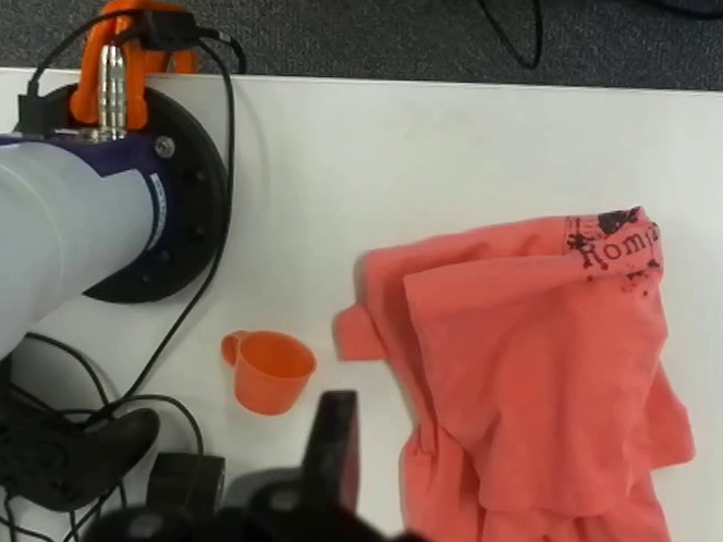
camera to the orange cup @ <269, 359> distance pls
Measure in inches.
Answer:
About 23.2 in from the camera.
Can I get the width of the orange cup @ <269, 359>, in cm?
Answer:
Close to 5.7 cm.
